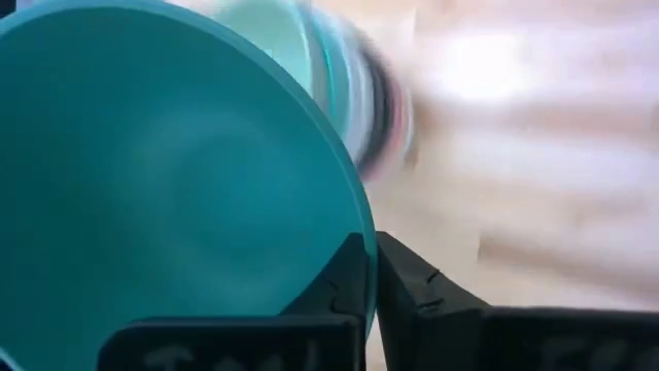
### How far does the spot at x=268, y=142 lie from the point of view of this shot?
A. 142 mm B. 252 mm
A

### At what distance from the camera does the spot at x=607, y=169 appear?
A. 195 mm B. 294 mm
B

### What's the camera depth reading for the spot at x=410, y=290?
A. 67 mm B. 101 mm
A

